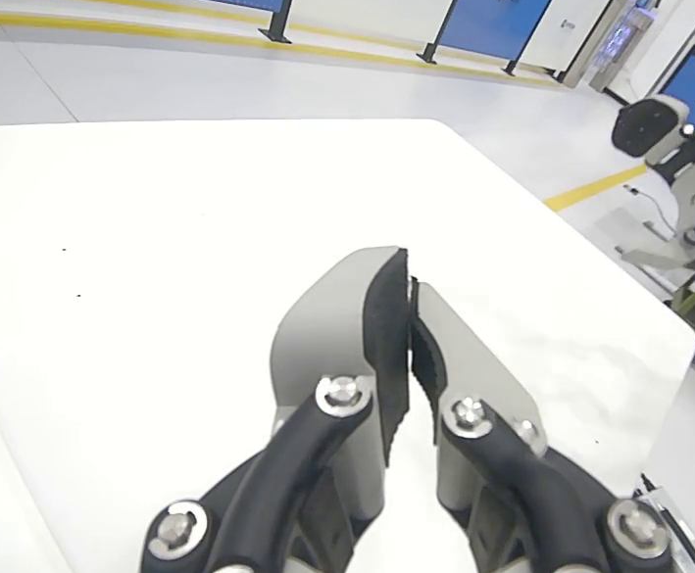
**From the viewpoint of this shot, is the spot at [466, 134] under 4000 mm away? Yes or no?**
Yes.

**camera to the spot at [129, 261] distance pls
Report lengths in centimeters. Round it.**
39 cm.

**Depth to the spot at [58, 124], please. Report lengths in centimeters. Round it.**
47 cm.

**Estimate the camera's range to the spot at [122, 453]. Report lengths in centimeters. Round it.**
29 cm.

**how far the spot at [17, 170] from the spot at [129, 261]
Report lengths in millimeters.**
127 mm.

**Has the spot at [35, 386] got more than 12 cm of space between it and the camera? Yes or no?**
Yes.

